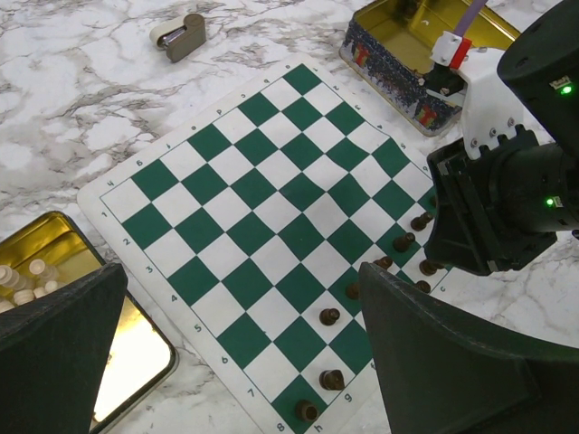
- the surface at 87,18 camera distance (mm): 477
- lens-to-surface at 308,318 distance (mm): 374
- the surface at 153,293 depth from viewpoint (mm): 358
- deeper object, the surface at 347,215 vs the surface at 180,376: surface at 347,215
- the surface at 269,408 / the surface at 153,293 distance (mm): 147
